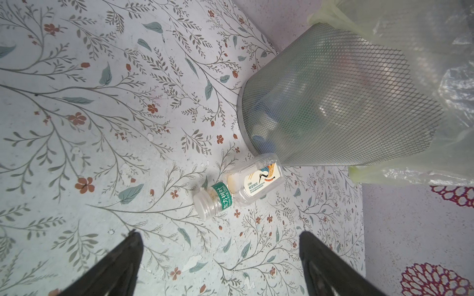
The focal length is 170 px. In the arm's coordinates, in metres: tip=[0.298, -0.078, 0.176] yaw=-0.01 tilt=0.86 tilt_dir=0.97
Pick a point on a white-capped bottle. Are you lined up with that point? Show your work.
White-capped bottle: at (247, 182)
Where the gripper would land, going straight down: (154, 208)
Gap right in the picture ≈ 0.126 m
Gap up in the picture ≈ 0.034 m
Picture right, in the arm's axes = (cos(yaw), sin(yaw)) = (cos(-0.01), sin(-0.01)) = (1.000, -0.010)
Picture up, in the arm's axes = (-sin(yaw), cos(yaw)) = (0.010, 1.000)
Move = gap right × picture right + gap up × picture up = 0.126 × (1.000, -0.010) + 0.034 × (0.010, 1.000) = (0.126, 0.033) m
Goal = tip + move = (0.298, -0.078) + (0.126, 0.033) = (0.424, -0.045) m
Length of the move = √(0.126² + 0.033²) = 0.130 m
Lined up (within 0.02 m)? 0.130 ≥ 0.02, so no
